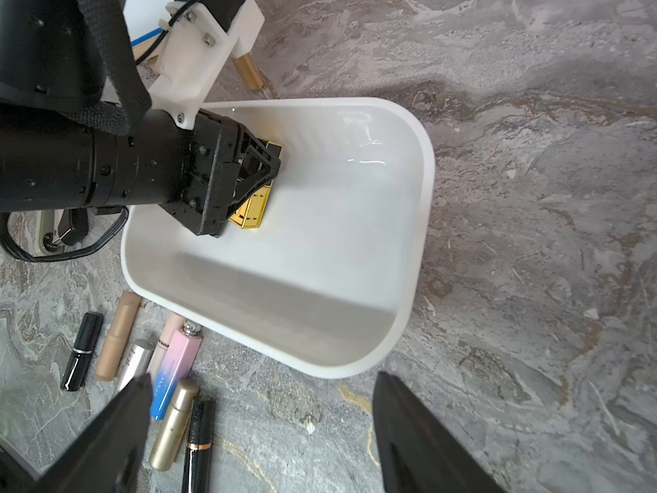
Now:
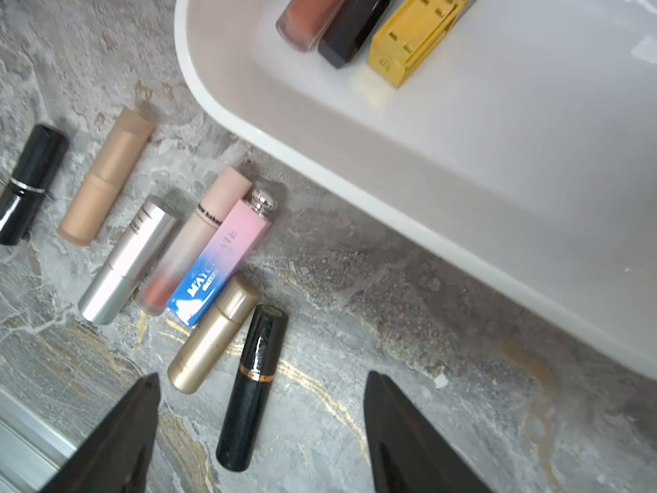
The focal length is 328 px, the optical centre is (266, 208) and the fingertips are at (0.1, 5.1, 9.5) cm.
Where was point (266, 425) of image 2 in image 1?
[213, 491]
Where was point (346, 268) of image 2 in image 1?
[244, 358]
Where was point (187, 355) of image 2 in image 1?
[159, 441]
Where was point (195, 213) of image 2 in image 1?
[157, 344]
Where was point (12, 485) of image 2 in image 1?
out of view
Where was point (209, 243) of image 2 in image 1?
[163, 361]
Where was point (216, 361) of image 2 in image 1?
[177, 444]
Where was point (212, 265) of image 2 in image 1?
[166, 375]
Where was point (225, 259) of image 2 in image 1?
[173, 370]
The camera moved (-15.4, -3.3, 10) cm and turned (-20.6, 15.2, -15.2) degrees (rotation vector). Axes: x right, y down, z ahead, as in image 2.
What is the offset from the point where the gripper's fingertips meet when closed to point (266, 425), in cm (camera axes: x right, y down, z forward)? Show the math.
In image 1: (213, 491)
Lens distortion: small
With the camera's turn undone = (213, 491) rotated by (20.6, -15.2, 15.2) degrees = (86, 315)
Shift in x = 86 − 266 = -180 px
Pixels from centre = 86 − 266 = -180 px
Depth = (focal length × move right − pixels from centre × move ahead) / shift = (328 × (-15.4) − (-180) × 10) / (-180) = (-5051.2 − (-1800)) / (-180) = -3251.2 / (-180) = 18.1 cm
Right of the camera ≈ 0.0 cm
Down from the camera ≈ 11.1 cm
Offset = (right, down, depth) − fingertips = (0.0, 11.1, 18.1) − (0.1, 5.1, 9.5) = (-0.1, 6.0, 8.6) cm
If I closed now, would that point be between the fingertips? no
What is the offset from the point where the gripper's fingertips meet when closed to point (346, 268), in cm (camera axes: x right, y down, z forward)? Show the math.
In image 1: (244, 358)
Lens distortion: small
With the camera's turn undone = (244, 358) rotated by (20.6, -15.2, 15.2) degrees = (136, 215)
Shift in x = 136 − 346 = -210 px
Pixels from centre = 136 − 266 = -130 px
Depth = (focal length × move right − pixels from centre × move ahead) / shift = (328 × (-15.4) − (-130) × 10) / (-210) = (-5051.2 − (-1300)) / (-210) = -3751.2 / (-210) = 17.9 cm
Right of the camera ≈ 4.4 cm
Down from the camera ≈ 3.0 cm
Offset = (right, down, depth) − fingertips = (4.4, 3.0, 17.9) − (0.1, 5.1, 9.5) = (4.3, -2.1, 8.4) cm
If I closed now, would that point be between the fingertips? no
